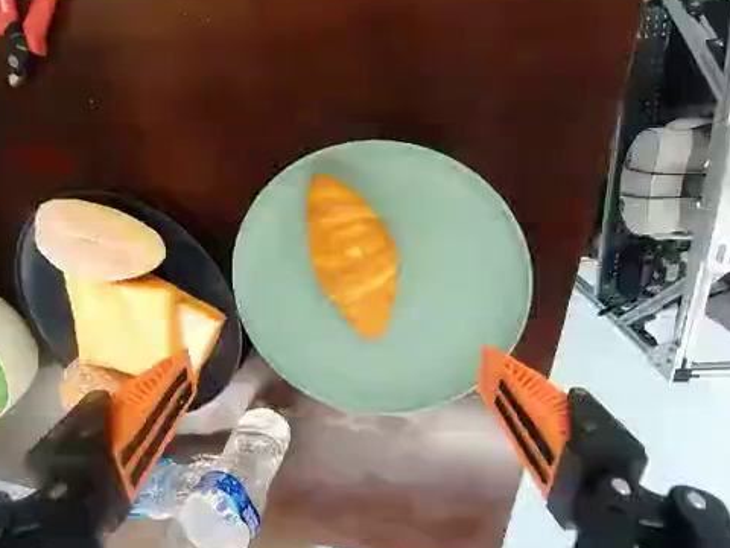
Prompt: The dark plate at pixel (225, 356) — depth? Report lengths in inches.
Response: Looks like 15.0 in.

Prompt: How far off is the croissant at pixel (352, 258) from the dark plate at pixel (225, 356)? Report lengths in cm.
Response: Looks like 19.4 cm.

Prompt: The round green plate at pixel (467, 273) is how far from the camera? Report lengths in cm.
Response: 30.3 cm from the camera.

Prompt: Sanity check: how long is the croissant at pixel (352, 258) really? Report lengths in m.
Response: I'd put the croissant at pixel (352, 258) at 0.119 m.

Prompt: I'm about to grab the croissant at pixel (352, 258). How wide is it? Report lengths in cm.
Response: Around 6.9 cm, I'd say.

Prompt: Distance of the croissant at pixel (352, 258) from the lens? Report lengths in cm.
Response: Close to 27.2 cm.

